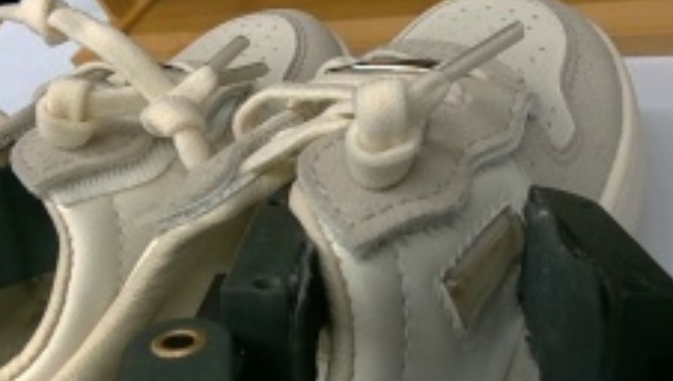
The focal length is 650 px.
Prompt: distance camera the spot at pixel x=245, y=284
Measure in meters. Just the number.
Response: 0.072

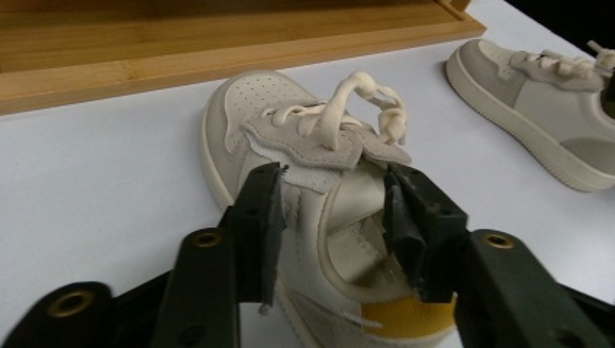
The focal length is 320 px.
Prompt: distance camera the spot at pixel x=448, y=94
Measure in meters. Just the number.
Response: 0.282

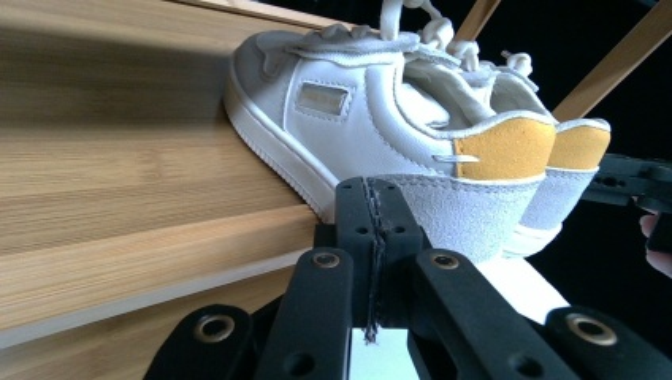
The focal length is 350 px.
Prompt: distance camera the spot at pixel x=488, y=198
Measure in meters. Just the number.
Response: 0.135

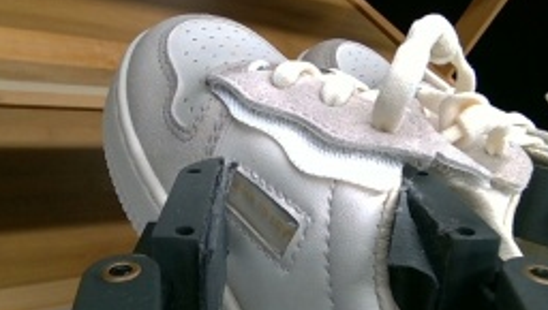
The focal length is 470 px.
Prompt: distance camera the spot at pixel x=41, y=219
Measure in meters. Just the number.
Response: 0.335

